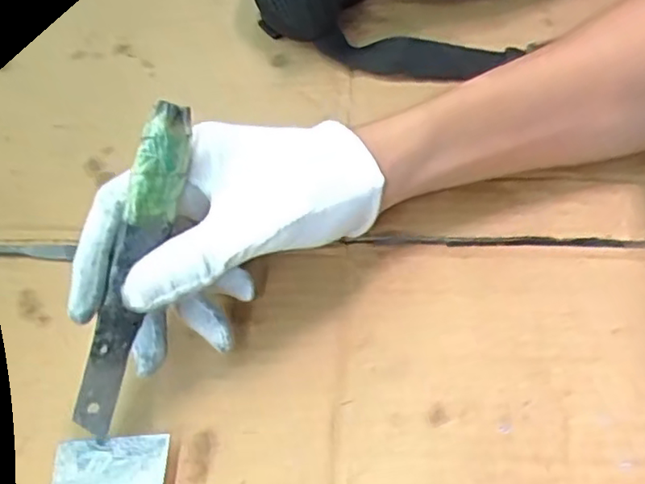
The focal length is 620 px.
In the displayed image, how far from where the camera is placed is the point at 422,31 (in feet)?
1.409

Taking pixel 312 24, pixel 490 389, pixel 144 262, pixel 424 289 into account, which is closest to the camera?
pixel 144 262

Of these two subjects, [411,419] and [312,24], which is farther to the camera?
[312,24]

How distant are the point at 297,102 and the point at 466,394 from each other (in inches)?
8.87

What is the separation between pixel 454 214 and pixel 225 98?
18.3 cm

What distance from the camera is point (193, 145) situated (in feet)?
0.874

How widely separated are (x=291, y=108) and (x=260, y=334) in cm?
17.5

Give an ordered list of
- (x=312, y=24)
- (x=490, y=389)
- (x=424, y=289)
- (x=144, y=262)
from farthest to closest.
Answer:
1. (x=312, y=24)
2. (x=424, y=289)
3. (x=490, y=389)
4. (x=144, y=262)

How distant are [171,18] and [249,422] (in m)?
0.317

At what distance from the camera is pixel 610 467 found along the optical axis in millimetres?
259

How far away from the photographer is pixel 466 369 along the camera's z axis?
29.0 centimetres

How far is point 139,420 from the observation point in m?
0.284

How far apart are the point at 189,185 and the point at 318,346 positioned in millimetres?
98

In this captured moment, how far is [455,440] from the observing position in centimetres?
26.9

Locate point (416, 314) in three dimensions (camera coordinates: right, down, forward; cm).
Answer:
(4.6, 3.6, 30.9)

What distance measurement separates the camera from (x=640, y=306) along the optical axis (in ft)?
0.987

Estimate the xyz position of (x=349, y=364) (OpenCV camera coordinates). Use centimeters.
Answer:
(1.3, 5.8, 29.4)

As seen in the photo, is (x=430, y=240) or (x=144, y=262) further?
(x=430, y=240)

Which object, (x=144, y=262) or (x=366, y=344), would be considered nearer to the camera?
(x=144, y=262)

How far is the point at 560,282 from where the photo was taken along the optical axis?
31.2 cm

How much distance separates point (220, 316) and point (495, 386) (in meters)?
0.129

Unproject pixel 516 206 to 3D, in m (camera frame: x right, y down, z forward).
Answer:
(0.106, -0.019, 0.341)

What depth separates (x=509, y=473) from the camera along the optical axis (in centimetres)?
26.0
